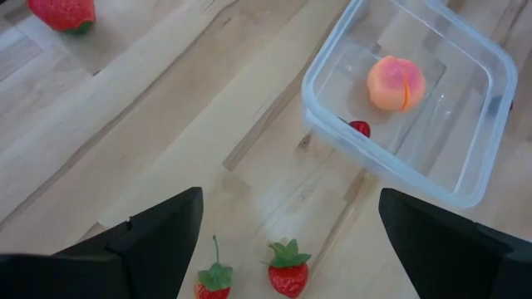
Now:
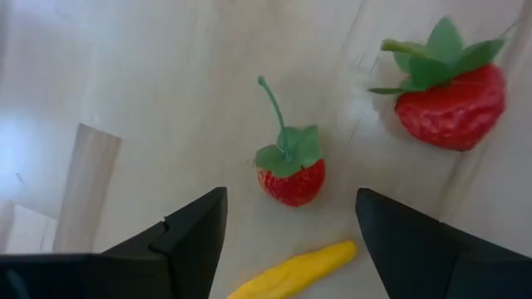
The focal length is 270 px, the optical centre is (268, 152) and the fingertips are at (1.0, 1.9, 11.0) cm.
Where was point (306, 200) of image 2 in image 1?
out of view
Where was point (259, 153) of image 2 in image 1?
[199, 273]
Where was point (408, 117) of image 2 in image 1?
[271, 277]
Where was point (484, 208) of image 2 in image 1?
out of view
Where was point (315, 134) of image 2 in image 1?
[230, 272]
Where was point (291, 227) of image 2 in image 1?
out of view
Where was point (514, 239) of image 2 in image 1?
out of view
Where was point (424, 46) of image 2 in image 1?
[284, 248]
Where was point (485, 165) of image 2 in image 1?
out of view
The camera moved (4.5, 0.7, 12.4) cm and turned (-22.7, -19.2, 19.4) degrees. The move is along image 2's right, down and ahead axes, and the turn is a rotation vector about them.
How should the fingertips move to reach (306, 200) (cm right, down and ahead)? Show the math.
Match in image 1: out of view, so can't triangulate
Depth by eye ≈ 10.5 cm
Right of the camera = (x − centre x) × depth ÷ focal length = (306 − 268) × 10.5 ÷ 270 = 1.5 cm
Down from the camera = (y − centre y) × depth ÷ focal length = (200 − 152) × 10.5 ÷ 270 = 1.9 cm
Offset = (right, down, depth) − fingertips = (1.5, 1.9, 10.5) − (1.0, 1.9, 11.0) = (0.5, 0.0, -0.5) cm
Would closing now pinch that exact spot? yes
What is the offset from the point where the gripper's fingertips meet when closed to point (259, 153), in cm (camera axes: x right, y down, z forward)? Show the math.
Match in image 1: (199, 273)
Lens distortion: small
With the camera's turn undone = (199, 273) rotated by (22.7, 19.2, -19.4) degrees = (315, 159)
Parallax in x = 315 − 259 = 56 px
Pixels from centre = 315 − 268 = 47 px
Depth = (focal length × move right − pixels from centre × move ahead) ÷ parallax = (270 × 4.5 − 47 × 12.4) ÷ 56 = (1215 − 582.8) ÷ 56 = 632.2 ÷ 56 = 11.3 cm
Right of the camera = (x − centre x) × depth ÷ focal length = (259 − 268) × 11.3 ÷ 270 = -0.4 cm
Down from the camera = (y − centre y) × depth ÷ focal length = (153 − 152) × 11.3 ÷ 270 = 0.0 cm
Offset = (right, down, depth) − fingertips = (-0.4, 0.0, 11.3) − (1.0, 1.9, 11.0) = (-1.4, -1.9, 0.3) cm
Would closing now pinch that exact spot? maybe
